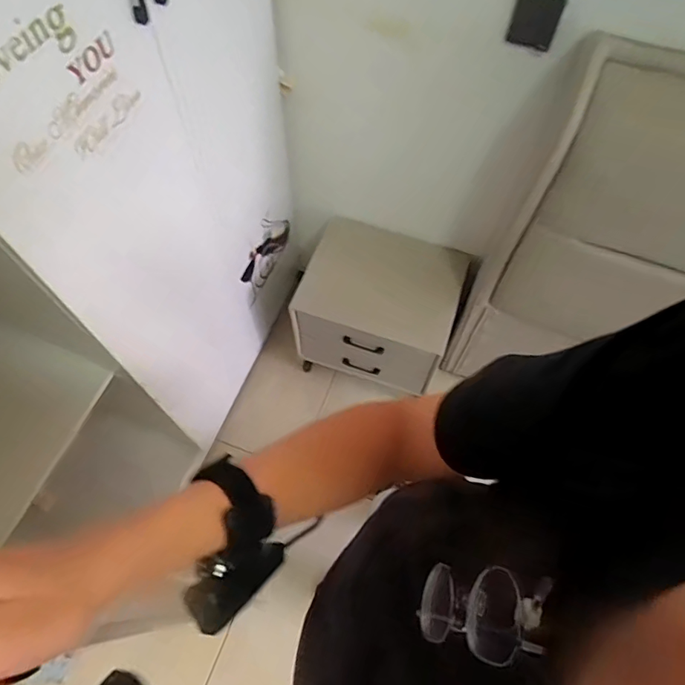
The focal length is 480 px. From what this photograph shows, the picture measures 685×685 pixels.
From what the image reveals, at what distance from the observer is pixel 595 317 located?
46.13 inches

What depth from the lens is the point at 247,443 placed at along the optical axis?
155.8 cm

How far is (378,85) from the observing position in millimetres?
1182

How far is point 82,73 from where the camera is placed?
61.5cm

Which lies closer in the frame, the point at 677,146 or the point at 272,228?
the point at 677,146

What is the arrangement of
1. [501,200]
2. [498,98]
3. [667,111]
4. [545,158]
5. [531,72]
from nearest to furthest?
1. [667,111]
2. [531,72]
3. [498,98]
4. [545,158]
5. [501,200]

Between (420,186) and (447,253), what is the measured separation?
25.9 cm

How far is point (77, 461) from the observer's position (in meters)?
1.407

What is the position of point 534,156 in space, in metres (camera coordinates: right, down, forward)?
(0.540, -0.523, 1.342)

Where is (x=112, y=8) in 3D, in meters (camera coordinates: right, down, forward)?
(-0.328, -0.476, 0.680)

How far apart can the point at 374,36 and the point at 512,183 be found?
698 millimetres

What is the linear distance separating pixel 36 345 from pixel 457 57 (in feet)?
3.616

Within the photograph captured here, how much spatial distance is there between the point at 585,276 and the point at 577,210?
173 mm

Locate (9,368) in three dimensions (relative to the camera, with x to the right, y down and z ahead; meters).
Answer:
(-0.745, 0.059, 1.066)

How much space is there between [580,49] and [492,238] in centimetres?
91.4

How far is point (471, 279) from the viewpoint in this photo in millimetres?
1387

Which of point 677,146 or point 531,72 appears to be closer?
point 677,146

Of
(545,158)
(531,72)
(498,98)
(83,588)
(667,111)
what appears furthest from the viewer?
(545,158)

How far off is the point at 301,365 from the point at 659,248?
114.8 cm

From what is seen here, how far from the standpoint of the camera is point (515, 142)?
1284 millimetres

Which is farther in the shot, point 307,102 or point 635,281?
point 307,102

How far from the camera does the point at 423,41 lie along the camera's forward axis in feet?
3.056

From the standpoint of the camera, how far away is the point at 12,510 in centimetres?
108.4
